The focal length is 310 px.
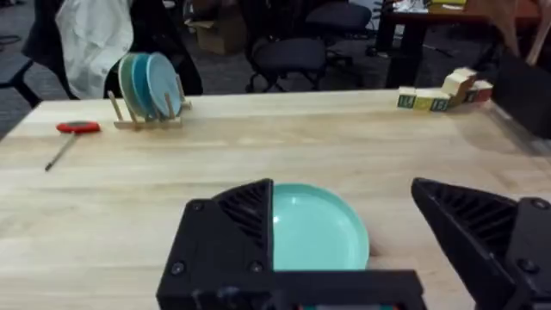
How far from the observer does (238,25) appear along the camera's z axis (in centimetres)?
299.0

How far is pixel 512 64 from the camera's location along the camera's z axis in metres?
0.515

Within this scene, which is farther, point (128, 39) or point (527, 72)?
point (128, 39)

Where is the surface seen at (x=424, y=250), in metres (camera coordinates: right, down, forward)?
(0.185, 0.113, 0.384)

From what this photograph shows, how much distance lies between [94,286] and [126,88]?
0.319m

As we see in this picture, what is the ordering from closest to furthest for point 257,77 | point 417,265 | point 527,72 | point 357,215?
point 417,265 → point 357,215 → point 527,72 → point 257,77

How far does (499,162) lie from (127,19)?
125.2 cm

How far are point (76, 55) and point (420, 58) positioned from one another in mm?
1592

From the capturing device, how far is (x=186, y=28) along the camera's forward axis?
3.580 m

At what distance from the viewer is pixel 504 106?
541mm

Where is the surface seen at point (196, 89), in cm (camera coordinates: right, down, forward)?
(-35.6, -31.8, 146.3)

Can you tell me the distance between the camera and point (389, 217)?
16.64 inches

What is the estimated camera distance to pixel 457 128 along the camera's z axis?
56.9 cm

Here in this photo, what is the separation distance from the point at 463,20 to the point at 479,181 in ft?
4.429

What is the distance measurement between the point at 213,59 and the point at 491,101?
8.719ft

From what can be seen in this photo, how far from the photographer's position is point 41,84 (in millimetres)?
2543

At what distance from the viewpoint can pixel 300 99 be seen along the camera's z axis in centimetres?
66.9

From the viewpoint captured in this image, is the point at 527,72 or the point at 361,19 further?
the point at 361,19

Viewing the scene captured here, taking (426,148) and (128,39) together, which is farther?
(128,39)

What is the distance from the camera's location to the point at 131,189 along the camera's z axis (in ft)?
1.564

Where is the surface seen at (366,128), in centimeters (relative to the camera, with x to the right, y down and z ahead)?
(17.2, -5.4, 57.7)

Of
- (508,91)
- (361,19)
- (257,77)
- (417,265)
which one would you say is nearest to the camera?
(417,265)

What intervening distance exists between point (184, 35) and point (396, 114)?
3.375 metres
